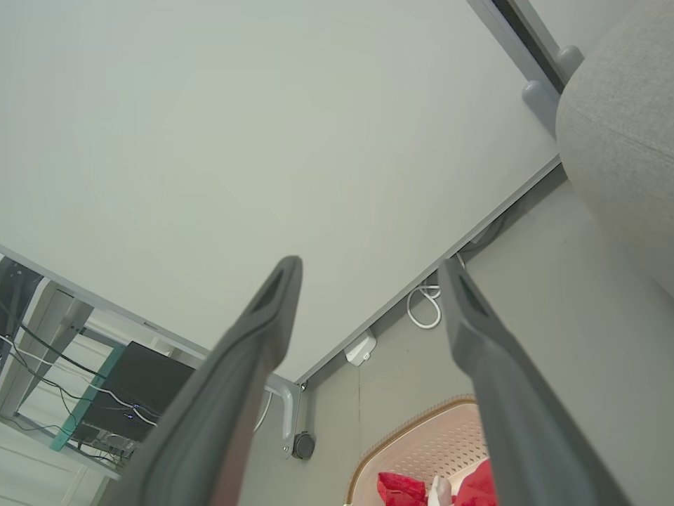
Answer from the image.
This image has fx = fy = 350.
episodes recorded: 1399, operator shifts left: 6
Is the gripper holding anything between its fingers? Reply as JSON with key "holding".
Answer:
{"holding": false}
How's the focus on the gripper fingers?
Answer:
Slightly soft, a bit blurred
From this vantage point, how far off is the spot at 373,273 (millimetres)? Just the number.
Answer:
815
Tell me which of the spot at 163,434 and the basket at 411,446 is more distant from the lens.
Answer:
basket at 411,446
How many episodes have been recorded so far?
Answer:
1399 episodes
which is nearer, the spot at 97,375 or the spot at 143,311
Answer:
spot at 143,311
Determine the distance from the basket at 411,446 to the spot at 373,273. Measure in millimetres. Just the number.
Answer:
390
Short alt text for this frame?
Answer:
Gripper over floor beside a white board
